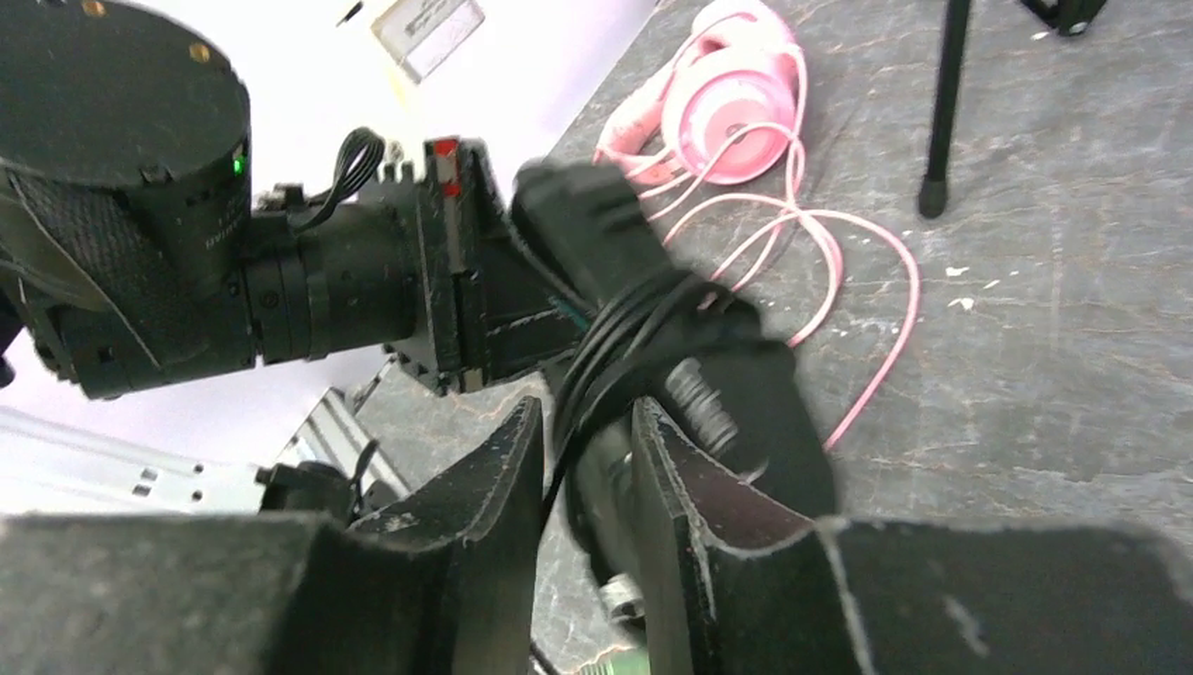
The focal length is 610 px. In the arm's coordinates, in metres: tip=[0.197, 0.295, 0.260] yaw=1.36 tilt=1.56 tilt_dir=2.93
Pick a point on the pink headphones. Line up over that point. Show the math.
Pink headphones: pixel (722, 90)
Spot straight below the gripper: (598, 416)
Offset right in the picture ~ 0.020 m
Offset up in the picture ~ 0.352 m
Picture right, in the arm's axes = (cos(yaw), sin(yaw)) = (cos(1.36), sin(1.36)) = (0.209, 0.978)
Picture up, in the arm's axes = (-sin(yaw), cos(yaw)) = (-0.978, 0.209)
Move = offset right * picture right + offset up * picture up = 0.020 * (0.209, 0.978) + 0.352 * (-0.978, 0.209) = (-0.340, 0.093) m
Target = tip + move = (0.197, 0.295) + (-0.340, 0.093) = (-0.143, 0.388) m
Length of the move = sqrt((-0.340)**2 + 0.093**2) = 0.352 m
Lined up already (within 0.02 m)? 0.352 >= 0.02, so no
